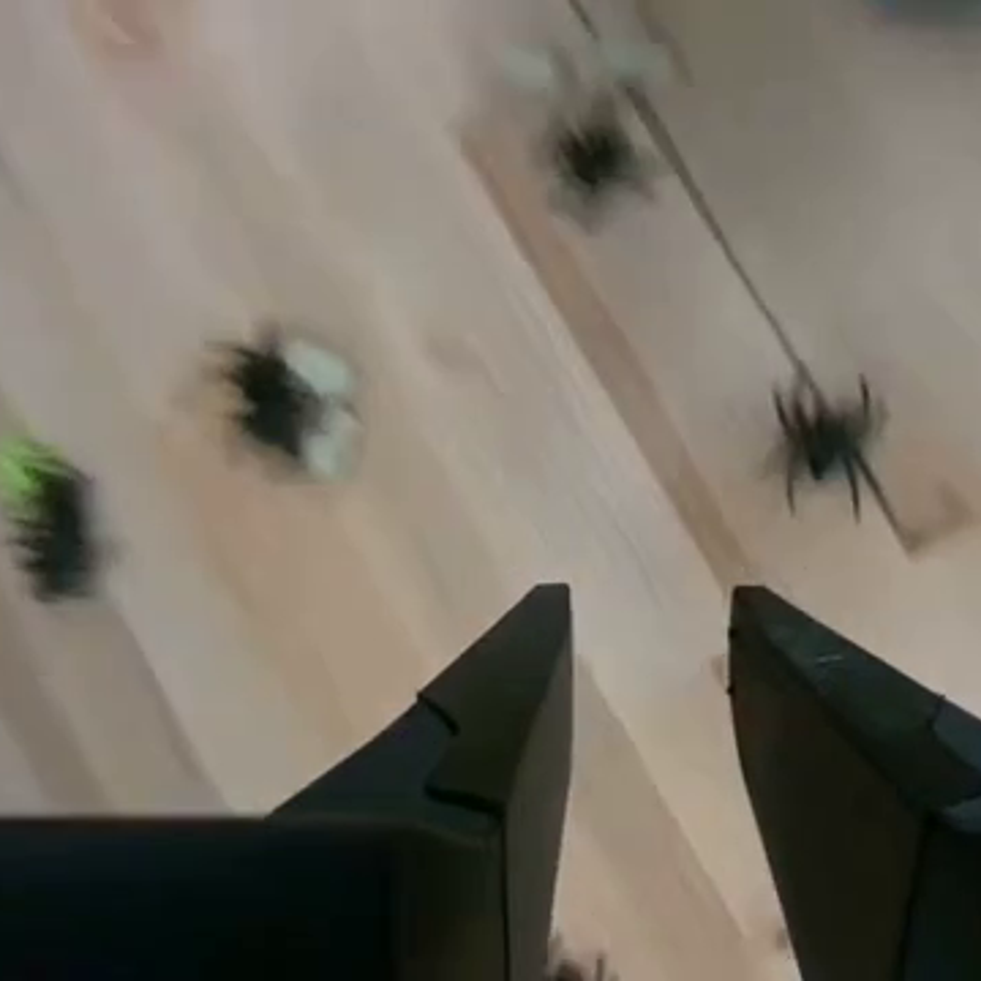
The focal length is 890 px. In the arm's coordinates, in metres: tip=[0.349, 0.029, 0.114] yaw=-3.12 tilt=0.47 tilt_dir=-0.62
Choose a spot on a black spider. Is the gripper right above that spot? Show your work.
Black spider: pixel (824, 434)
Spot straight below the gripper: (808, 521)
Error right in the image ~ 0.003 m
Error up in the image ~ 0.022 m
Image right, in the arm's axes = (cos(yaw), sin(yaw)) = (cos(-3.12), sin(-3.12)) = (-1.000, -0.022)
Image up, in the arm's axes = (-sin(yaw), cos(yaw)) = (0.022, -1.000)
Move = error right * image right + error up * image up = 0.003 * (-1.000, -0.022) + 0.022 * (0.022, -1.000) = (-0.003, -0.022) m
Goal = tip + move = (0.349, 0.029) + (-0.003, -0.022) = (0.346, 0.007) m
Distance to move = sqrt((-0.003)**2 + (-0.022)**2) = 0.022 m
Lined up (within 0.02 m)? 0.022 >= 0.02, so no
